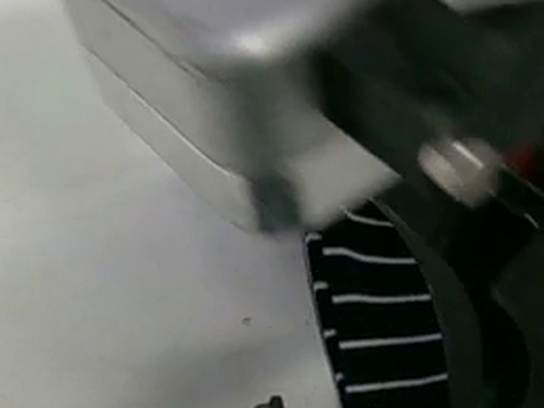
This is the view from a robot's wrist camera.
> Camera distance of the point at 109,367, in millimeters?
180
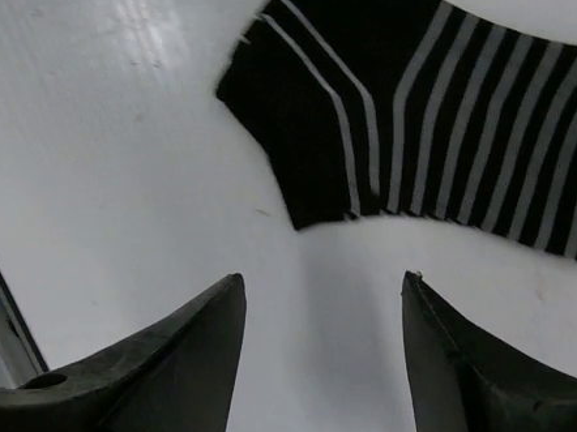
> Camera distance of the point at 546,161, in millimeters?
197
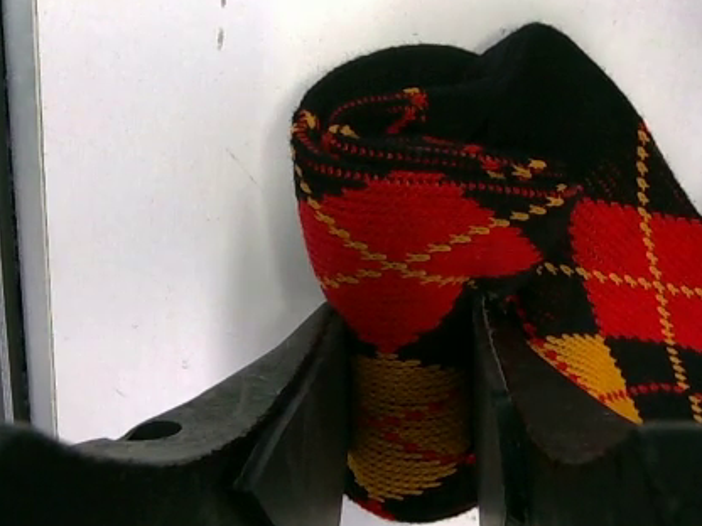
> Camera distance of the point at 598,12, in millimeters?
134
